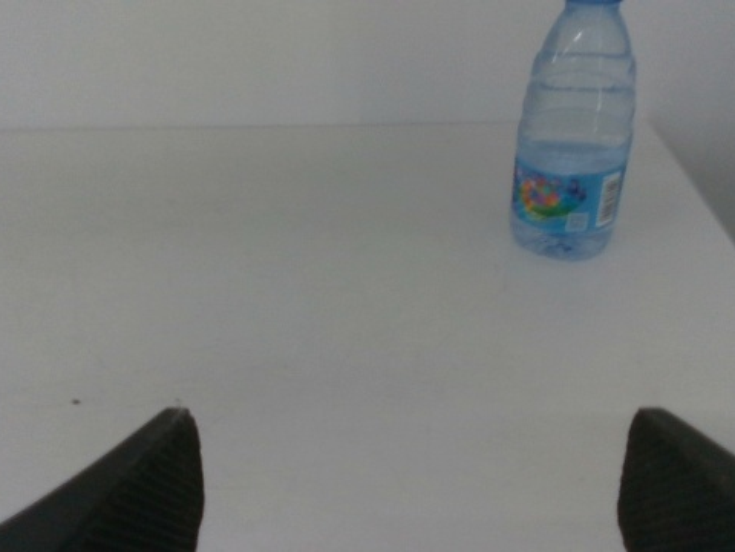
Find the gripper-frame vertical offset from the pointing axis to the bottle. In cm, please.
Up 2.3 centimetres
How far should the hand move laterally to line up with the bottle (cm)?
Right 10.5 centimetres
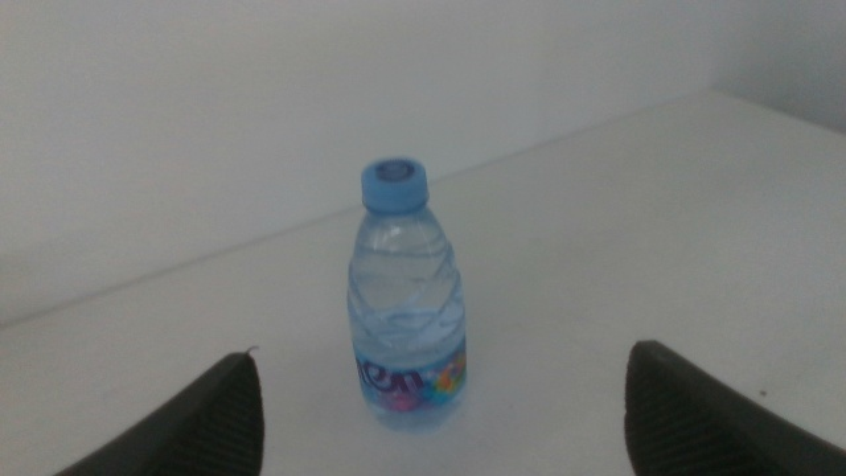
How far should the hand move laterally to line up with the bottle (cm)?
Left 1.3 centimetres
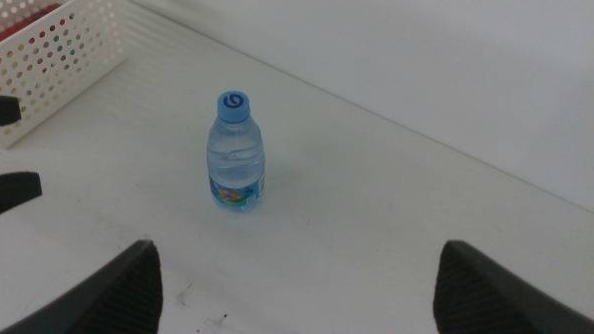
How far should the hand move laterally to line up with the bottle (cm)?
Left 4.7 centimetres
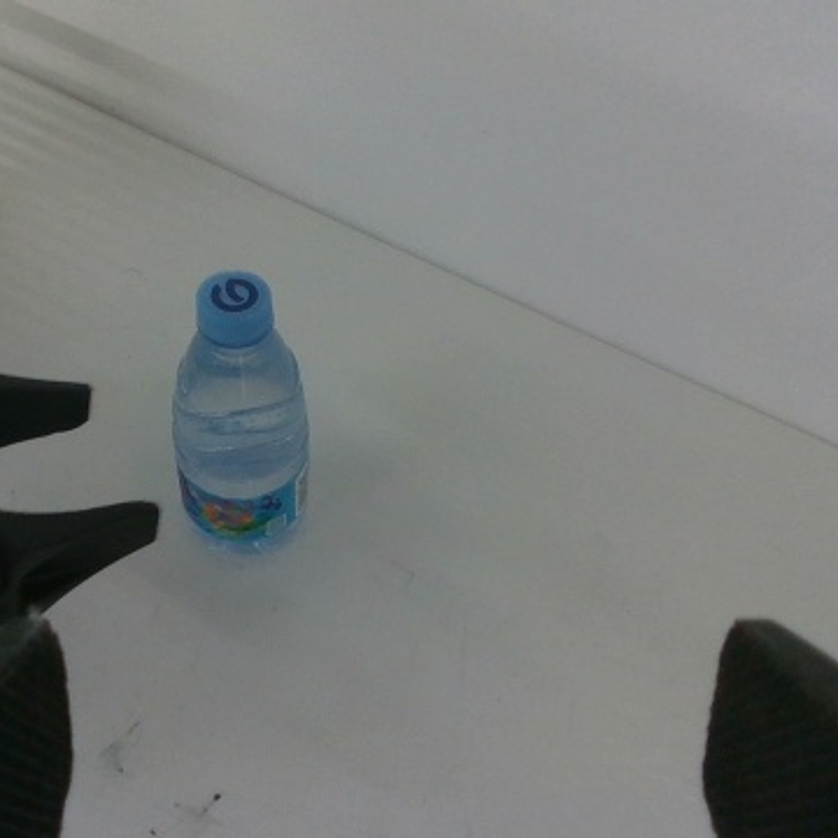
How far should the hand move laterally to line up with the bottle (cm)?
Left 5.0 centimetres
